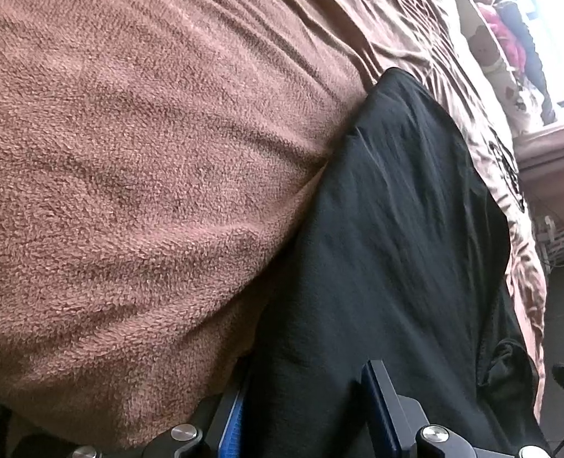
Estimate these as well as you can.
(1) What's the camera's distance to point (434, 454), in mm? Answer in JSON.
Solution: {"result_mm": 58}
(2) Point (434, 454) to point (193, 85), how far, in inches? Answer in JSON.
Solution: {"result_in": 5.9}
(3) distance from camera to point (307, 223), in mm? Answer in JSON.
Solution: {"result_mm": 137}
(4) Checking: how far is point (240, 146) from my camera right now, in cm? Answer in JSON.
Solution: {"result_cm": 13.7}
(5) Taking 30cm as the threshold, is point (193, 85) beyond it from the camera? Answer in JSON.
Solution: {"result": false}
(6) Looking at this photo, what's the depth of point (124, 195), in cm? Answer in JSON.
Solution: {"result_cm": 9.5}
